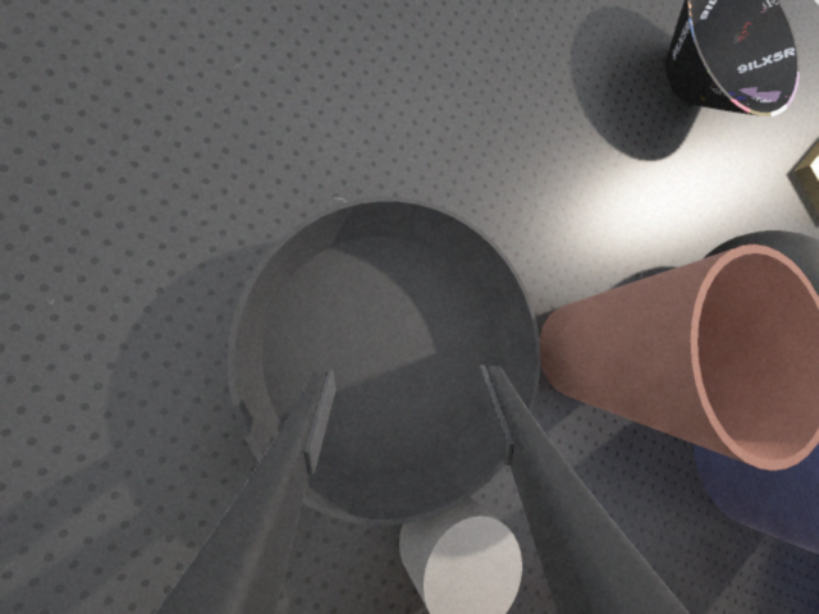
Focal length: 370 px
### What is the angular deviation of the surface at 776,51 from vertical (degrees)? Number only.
39

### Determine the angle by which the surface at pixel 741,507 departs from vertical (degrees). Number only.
1

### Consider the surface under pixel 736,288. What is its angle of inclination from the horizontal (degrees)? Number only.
82

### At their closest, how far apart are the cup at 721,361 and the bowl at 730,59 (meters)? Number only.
0.136

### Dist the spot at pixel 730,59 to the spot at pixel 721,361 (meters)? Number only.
0.235

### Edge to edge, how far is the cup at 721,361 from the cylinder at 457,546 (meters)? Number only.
0.067

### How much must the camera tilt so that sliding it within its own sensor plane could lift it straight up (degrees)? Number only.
71

